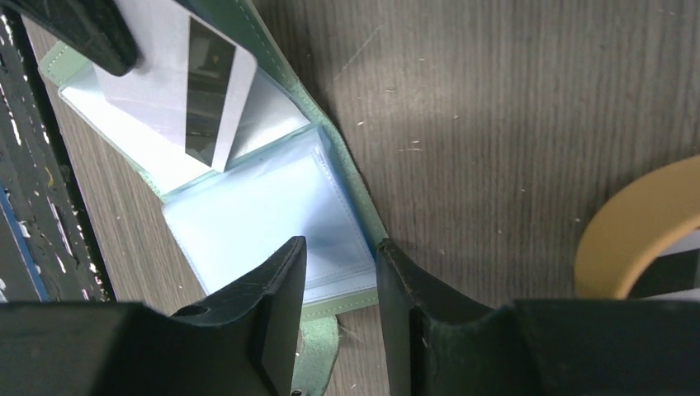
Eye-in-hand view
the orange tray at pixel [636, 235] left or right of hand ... Right.
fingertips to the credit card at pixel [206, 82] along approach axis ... 1.2 centimeters.
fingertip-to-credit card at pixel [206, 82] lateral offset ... Left 3.8 centimeters.
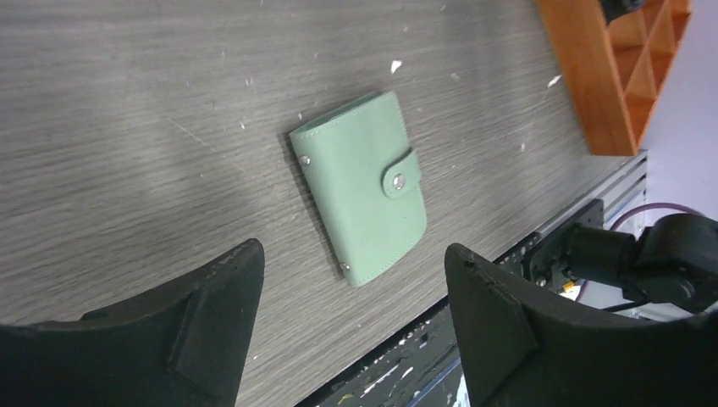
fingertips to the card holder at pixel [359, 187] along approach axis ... 6.6 centimeters.
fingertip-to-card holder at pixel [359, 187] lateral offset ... Right 0.3 centimeters.
